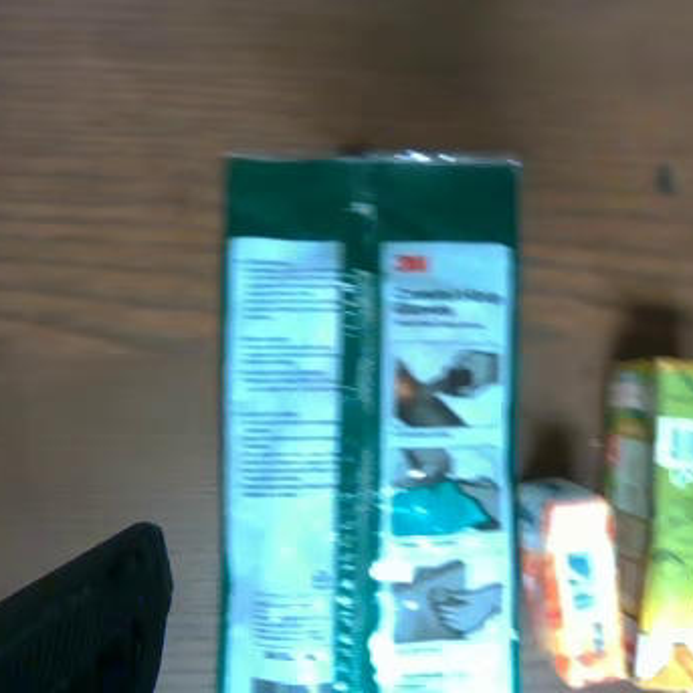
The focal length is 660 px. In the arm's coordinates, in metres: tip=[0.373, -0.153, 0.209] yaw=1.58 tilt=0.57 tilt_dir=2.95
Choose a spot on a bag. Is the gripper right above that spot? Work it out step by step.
Bag: pixel (370, 251)
Where the gripper would land: (371, 451)
Error right in the picture ≈ -0.001 m
Error up in the picture ≈ 0.091 m
Picture right, in the arm's axes = (cos(yaw), sin(yaw)) = (cos(1.58), sin(1.58)) = (-0.009, 1.000)
Picture up, in the arm's axes = (-sin(yaw), cos(yaw)) = (-1.000, -0.009)
Move = error right * picture right + error up * picture up = -0.001 * (-0.009, 1.000) + 0.091 * (-1.000, -0.009) = (-0.091, -0.002) m
Goal = tip + move = (0.373, -0.153) + (-0.091, -0.002) = (0.282, -0.155) m
Distance to move = sqrt((-0.091)^2 + (-0.002)^2) = 0.091 m
Lined up (within 0.02 m)? 0.091 >= 0.02, so no
